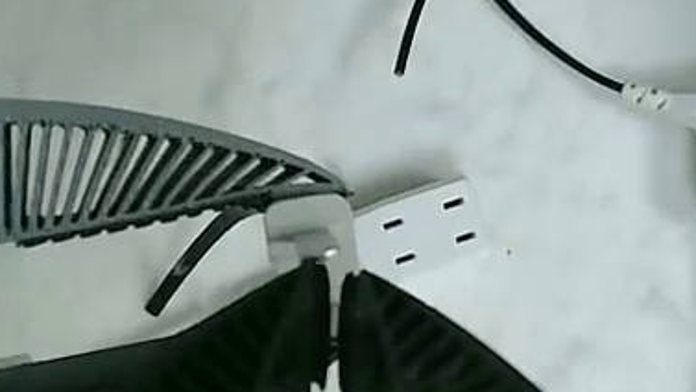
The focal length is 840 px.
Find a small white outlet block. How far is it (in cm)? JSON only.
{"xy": [421, 232], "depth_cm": 29.1}
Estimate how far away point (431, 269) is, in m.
0.292
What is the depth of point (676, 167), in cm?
31.4
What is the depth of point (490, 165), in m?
0.303
